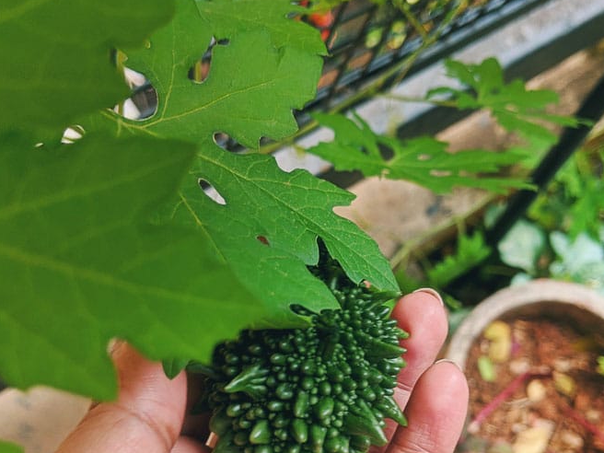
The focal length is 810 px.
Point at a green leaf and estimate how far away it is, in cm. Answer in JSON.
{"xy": [276, 227], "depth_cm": 18.4}
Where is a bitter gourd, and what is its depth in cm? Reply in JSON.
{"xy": [307, 403], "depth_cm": 20.2}
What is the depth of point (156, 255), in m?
0.132
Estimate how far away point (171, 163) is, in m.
0.135
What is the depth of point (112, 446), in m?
0.208
